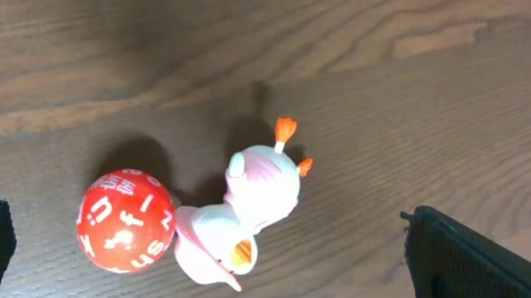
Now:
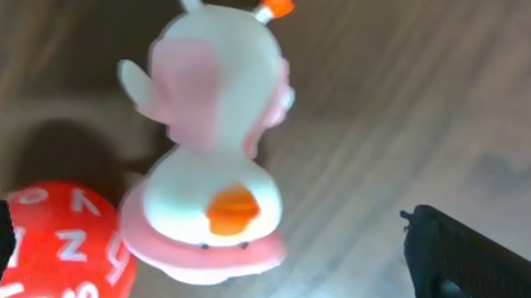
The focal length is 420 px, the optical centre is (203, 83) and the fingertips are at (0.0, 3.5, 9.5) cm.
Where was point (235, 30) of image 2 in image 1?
[287, 171]
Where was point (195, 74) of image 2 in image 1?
[259, 177]
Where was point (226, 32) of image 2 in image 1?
[286, 171]
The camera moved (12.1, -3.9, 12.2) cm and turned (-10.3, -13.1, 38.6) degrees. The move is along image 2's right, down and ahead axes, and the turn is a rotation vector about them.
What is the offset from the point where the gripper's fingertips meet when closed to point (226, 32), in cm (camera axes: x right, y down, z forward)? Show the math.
Match in image 1: (286, 171)
Lens distortion: small
With the camera's turn undone = (286, 171) rotated by (10.3, 13.1, -38.6) degrees = (400, -5)
Parallax in x = 400 - 226 = 174 px
Pixels from centre = 400 - 203 = 197 px
Depth = (focal length · move right - pixels from centre · move ahead) / parallax = (420 · 12.1 - 197 · 12.2) / 174 = (5082 - 2403.4) / 174 = 2678.6 / 174 = 15.4 cm
Right of the camera = (x - centre x) · depth / focal length = (226 - 203) · 15.4 / 420 = 0.8 cm
Down from the camera = (y - centre y) · depth / focal length = (32 - 83) · 15.4 / 420 = -1.9 cm
From the fingertips = (right, down, depth) - fingertips = (0.8, -1.9, 15.4) - (0.0, 3.5, 9.5) = (0.8, -5.4, 5.9) cm
If I closed now, would that point be between the fingertips? no
